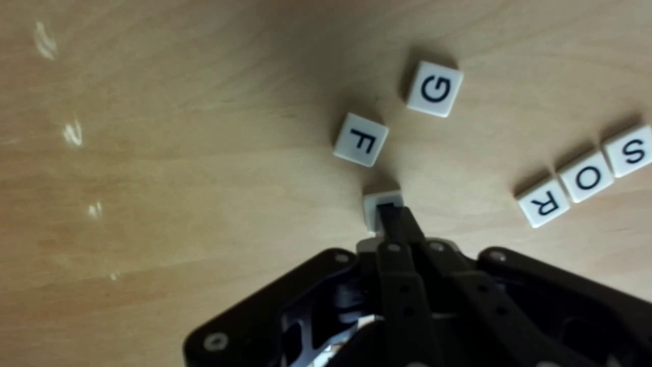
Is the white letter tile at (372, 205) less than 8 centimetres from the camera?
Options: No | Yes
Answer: No
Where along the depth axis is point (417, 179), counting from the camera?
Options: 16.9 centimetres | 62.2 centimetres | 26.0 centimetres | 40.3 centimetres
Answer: 16.9 centimetres
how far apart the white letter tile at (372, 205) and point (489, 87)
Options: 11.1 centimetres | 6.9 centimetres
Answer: 6.9 centimetres
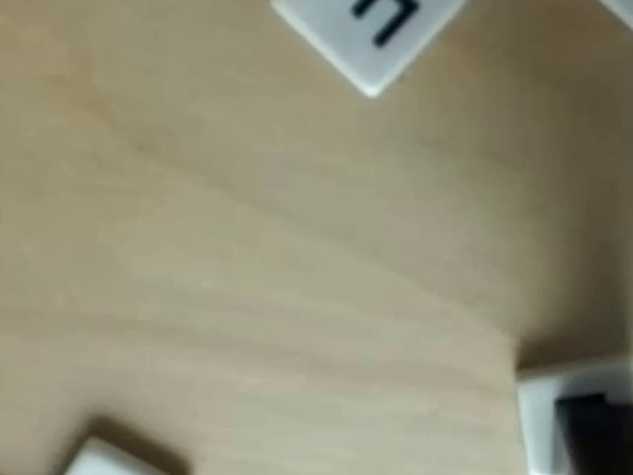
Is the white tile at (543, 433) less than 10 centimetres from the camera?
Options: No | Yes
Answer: No
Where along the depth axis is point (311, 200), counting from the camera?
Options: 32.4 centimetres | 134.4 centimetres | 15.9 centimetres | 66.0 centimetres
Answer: 15.9 centimetres
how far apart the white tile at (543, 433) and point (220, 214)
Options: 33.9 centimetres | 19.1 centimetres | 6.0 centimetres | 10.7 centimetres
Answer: 6.0 centimetres
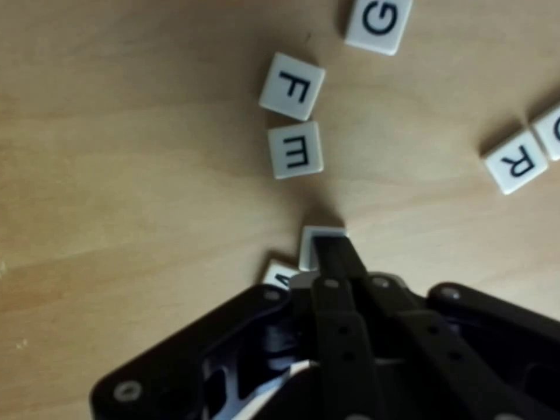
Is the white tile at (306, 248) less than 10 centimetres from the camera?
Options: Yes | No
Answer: No
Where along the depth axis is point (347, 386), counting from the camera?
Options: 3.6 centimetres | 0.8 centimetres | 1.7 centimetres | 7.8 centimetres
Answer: 7.8 centimetres
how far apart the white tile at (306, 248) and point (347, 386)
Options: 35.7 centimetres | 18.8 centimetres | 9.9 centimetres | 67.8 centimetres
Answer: 9.9 centimetres
